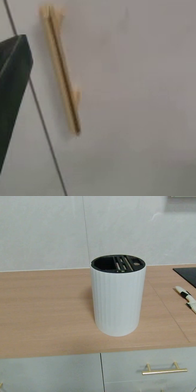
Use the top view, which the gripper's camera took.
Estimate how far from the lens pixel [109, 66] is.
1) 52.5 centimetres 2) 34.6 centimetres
2) 34.6 centimetres

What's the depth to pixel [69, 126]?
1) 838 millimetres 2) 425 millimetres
2) 425 millimetres

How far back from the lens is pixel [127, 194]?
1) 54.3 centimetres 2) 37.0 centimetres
1) 54.3 centimetres

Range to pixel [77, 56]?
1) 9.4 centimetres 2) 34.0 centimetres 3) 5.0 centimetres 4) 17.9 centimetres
2) 34.0 centimetres

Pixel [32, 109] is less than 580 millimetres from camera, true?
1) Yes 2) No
1) Yes

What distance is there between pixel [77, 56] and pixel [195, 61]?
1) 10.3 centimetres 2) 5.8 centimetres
1) 10.3 centimetres

